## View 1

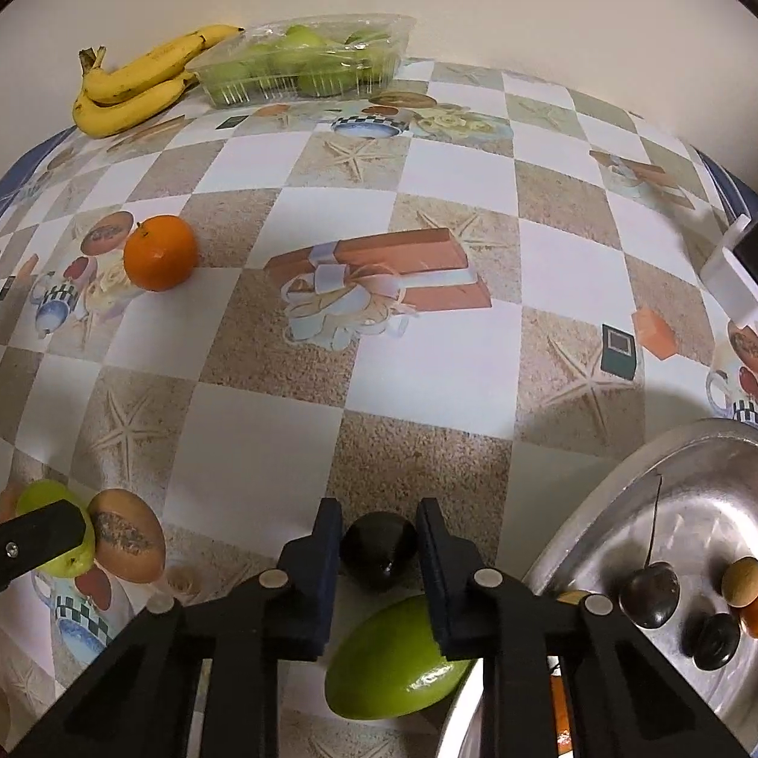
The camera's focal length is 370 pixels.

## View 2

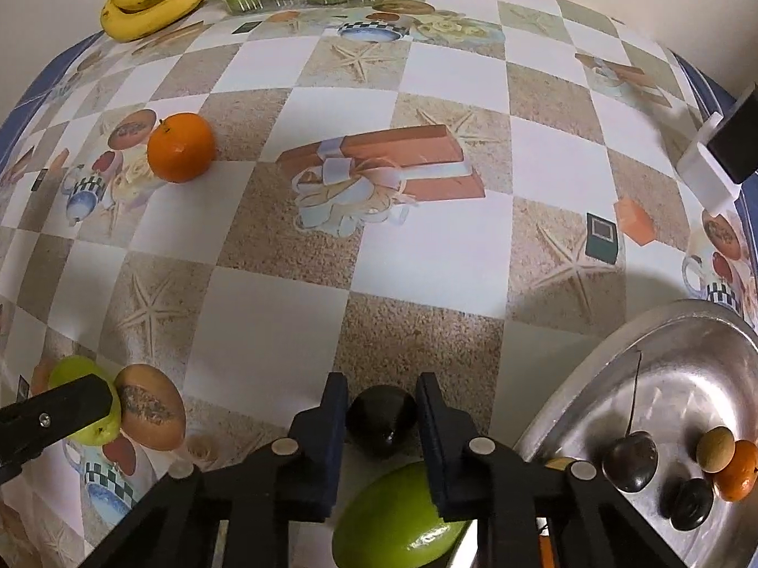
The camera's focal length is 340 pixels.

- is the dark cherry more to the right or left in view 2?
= right
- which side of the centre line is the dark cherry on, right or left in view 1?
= right
